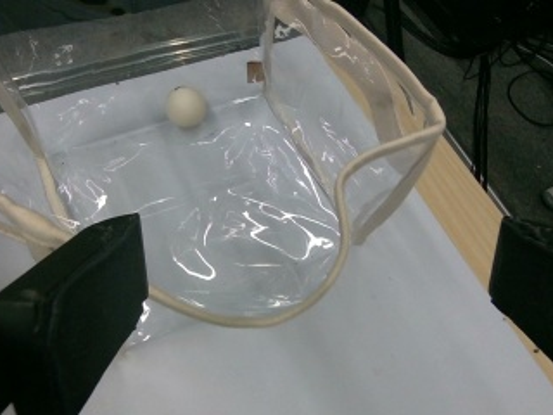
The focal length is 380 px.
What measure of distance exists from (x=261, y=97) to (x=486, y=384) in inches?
14.42

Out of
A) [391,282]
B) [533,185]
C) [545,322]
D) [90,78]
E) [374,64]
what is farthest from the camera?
[533,185]

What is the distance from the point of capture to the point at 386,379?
0.321 metres

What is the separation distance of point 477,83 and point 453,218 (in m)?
1.244

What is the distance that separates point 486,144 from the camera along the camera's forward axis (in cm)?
128.7

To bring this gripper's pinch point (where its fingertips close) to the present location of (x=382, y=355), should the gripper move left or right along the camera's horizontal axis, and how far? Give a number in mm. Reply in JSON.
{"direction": "right", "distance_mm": 82}

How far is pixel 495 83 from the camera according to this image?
1418 millimetres

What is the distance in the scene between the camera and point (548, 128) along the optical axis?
1352mm

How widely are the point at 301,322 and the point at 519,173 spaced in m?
1.244

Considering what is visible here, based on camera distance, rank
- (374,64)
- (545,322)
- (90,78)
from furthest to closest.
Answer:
1. (90,78)
2. (374,64)
3. (545,322)

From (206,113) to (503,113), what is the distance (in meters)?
1.339

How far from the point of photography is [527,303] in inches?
3.15

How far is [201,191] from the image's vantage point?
37.5 cm

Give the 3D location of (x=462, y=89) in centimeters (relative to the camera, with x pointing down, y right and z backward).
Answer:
(-44.6, 70.0, -139.0)

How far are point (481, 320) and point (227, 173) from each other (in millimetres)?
287

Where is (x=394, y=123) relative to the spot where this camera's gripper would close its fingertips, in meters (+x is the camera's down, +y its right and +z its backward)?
(-0.058, 0.061, -0.117)

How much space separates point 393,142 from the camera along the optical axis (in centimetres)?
17.5

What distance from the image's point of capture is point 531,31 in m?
1.508

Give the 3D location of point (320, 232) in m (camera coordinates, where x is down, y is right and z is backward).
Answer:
(0.025, 0.044, -0.372)

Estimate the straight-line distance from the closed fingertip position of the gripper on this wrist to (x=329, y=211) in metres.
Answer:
0.275

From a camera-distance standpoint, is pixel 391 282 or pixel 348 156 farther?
pixel 348 156

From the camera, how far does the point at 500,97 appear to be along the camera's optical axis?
1389 mm

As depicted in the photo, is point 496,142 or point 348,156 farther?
point 496,142

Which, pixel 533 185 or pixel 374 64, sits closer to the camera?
pixel 374 64

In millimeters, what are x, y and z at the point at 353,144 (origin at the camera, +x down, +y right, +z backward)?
(-71, 87, -422)

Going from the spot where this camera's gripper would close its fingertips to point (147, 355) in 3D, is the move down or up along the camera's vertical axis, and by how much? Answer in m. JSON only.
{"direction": "down", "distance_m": 0.113}

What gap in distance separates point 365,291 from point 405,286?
0.135 feet
